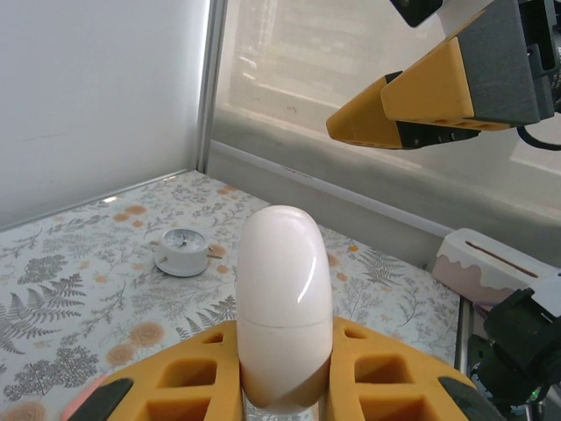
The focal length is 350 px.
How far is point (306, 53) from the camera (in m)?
0.814
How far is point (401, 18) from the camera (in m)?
0.704
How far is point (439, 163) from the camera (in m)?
0.760
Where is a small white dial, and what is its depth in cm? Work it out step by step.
Location: (182, 250)
Edge pixels: (153, 253), (207, 253)
Size in the image = 207 - 153 = 54 px
Physical size ≈ 8.5 cm
Distance from the camera = focal length · physical size / size in the image = 350 · 8.5 / 54 = 55.1 cm
